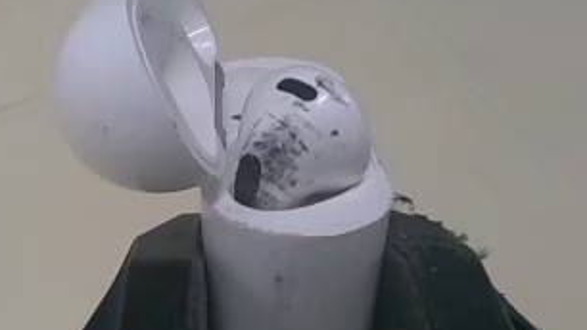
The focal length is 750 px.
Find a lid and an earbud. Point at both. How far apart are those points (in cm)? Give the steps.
Lid: pixel (139, 77), depth: about 7.2 cm
Earbud: pixel (305, 137), depth: about 7.5 cm
Difference across the image: about 1.7 cm
Depth difference = 7.5 - 7.2 = 0.3 cm
Total distance = sqrt(difference across the image^2 + depth difference^2) = sqrt(1.7^2 + 0.3^2) = 1.7 cm
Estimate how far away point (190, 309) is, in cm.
6.9
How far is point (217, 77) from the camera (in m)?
0.084
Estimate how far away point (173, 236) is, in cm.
8.0
